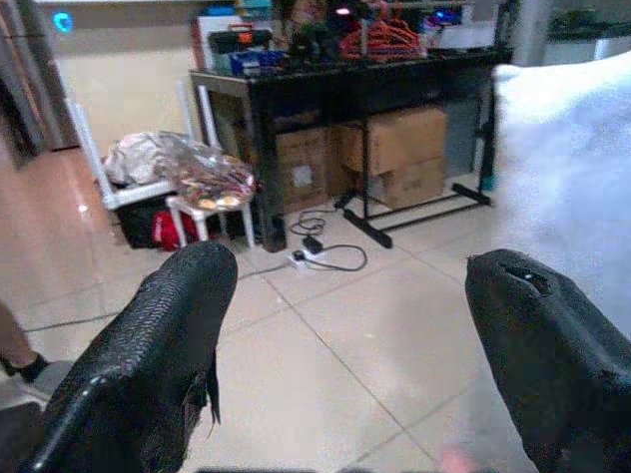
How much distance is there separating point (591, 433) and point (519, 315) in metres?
0.021

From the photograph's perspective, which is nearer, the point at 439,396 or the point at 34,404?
the point at 34,404

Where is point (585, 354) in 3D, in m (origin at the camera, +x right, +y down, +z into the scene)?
(0.042, 0.018, 0.062)

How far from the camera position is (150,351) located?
2.48 inches

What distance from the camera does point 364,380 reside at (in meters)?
1.085

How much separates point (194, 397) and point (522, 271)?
0.065 m

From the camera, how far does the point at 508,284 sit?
0.079 m

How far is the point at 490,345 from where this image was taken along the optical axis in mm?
88

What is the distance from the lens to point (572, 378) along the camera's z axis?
0.209 feet

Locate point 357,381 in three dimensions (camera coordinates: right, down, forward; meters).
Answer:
(0.114, 0.386, 1.086)

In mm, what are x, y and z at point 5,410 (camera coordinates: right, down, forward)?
(-552, 311, 738)

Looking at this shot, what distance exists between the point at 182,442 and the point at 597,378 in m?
0.070

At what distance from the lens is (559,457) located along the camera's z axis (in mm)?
67

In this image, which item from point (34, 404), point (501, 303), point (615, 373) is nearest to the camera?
point (615, 373)

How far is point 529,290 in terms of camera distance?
0.244ft

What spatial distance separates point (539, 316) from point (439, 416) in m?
1.036

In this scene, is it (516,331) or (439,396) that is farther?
(439,396)

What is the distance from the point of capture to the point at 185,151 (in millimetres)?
1441

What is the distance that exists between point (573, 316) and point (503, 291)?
0.049 ft

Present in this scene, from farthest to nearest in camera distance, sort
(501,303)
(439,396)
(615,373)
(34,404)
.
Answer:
(439,396) → (34,404) → (501,303) → (615,373)

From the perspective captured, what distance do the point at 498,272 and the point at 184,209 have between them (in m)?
1.584

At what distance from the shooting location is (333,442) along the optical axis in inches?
37.12
